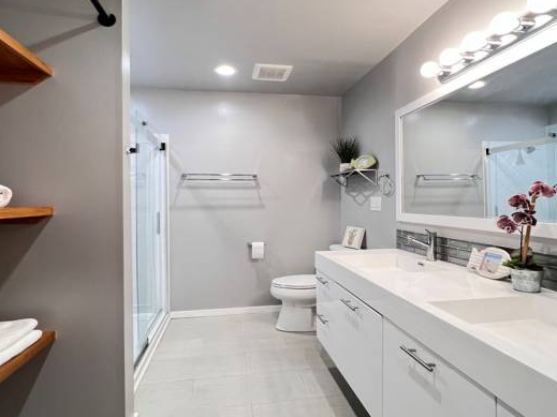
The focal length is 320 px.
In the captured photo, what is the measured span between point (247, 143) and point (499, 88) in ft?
7.70

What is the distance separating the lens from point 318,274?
89.2 inches

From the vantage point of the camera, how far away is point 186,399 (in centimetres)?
196

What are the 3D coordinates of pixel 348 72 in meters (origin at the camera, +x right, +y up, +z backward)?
(0.62, 1.21, -2.82)

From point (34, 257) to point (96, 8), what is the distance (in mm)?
1176

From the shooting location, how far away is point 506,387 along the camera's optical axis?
0.75 metres

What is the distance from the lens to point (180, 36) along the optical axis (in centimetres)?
222

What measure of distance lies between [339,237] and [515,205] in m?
2.32

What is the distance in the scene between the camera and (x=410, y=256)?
6.90 feet

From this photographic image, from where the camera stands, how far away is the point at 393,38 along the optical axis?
86.6 inches

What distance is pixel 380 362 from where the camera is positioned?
1.39m

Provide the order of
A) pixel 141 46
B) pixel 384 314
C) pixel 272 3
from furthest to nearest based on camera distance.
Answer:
pixel 141 46, pixel 272 3, pixel 384 314

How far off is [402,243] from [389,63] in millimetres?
1375

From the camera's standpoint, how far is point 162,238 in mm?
3223

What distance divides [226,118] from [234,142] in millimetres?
254

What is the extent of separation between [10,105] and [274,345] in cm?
229

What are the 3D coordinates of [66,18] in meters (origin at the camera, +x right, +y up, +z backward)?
(-0.99, 0.89, -1.53)

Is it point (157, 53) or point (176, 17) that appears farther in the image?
point (157, 53)

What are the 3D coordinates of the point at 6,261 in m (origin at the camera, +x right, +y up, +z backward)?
(-1.23, -0.24, -1.51)

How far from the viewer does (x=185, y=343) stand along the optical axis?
273 cm

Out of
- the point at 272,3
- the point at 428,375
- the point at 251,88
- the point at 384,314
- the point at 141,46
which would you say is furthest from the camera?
the point at 251,88

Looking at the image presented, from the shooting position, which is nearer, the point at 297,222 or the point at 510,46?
the point at 510,46

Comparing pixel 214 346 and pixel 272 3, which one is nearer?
pixel 272 3
